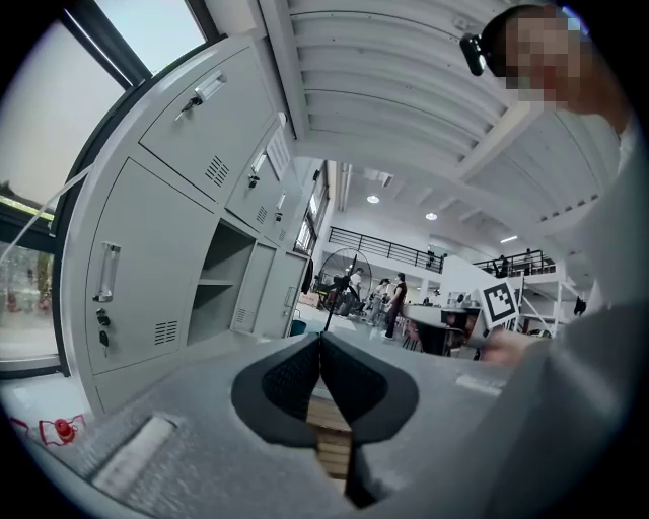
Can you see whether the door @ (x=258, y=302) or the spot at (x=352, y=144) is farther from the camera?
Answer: My answer is the spot at (x=352, y=144).
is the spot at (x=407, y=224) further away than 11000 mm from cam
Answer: no
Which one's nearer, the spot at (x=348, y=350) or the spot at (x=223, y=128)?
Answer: Going with the spot at (x=348, y=350).
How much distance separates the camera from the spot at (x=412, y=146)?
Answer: About 1309 mm from the camera.
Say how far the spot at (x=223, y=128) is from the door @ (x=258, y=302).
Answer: It comes to 641 mm.
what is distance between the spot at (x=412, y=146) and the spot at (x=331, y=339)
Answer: Roughly 2002 mm in a straight line.
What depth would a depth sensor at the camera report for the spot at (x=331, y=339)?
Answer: Maybe 92 mm.
